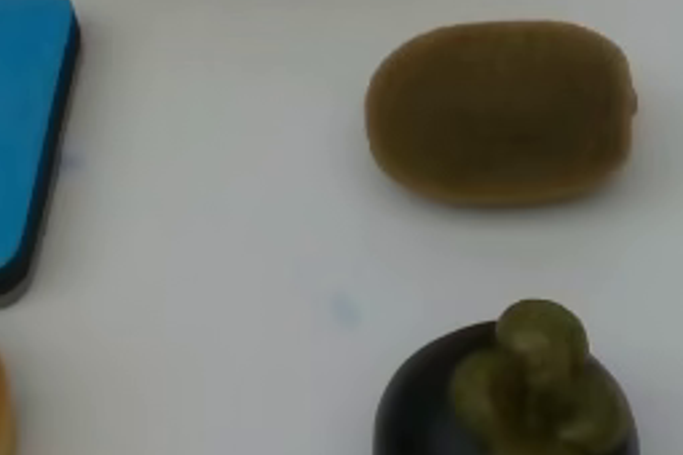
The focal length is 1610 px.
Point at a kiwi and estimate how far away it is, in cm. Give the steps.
Pixel: (499, 111)
Edge pixels: (368, 113), (633, 113)
Apparent size = 633 - 368 = 265 px
Real size ≈ 7.6 cm
Distance = focal length × real size / apparent size = 1610 × 7.6 / 265 = 46.2 cm
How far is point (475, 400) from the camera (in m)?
0.370
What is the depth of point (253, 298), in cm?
45.7
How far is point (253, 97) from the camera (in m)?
0.507
